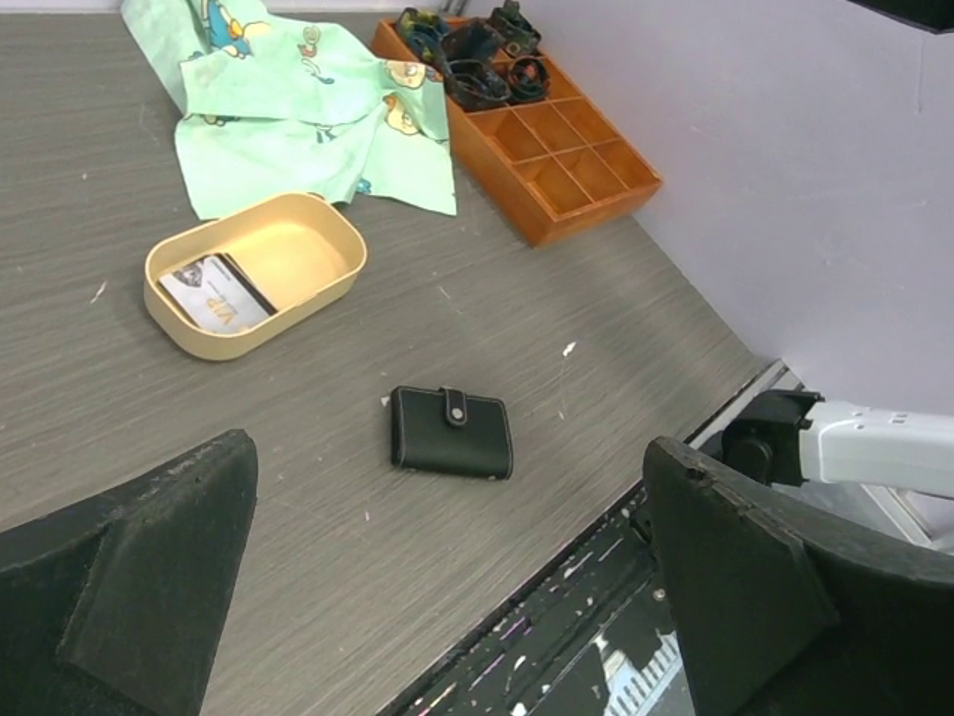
Suppose a robot must pull the tan tray at 293,243, not push it, so it lines up with the image centre. Which side of the tan tray at 293,243 should the gripper hold, left or right? Right
Gust hitting the tan tray at 293,243 on its centre-facing side: would it move right or left in the photo? Left
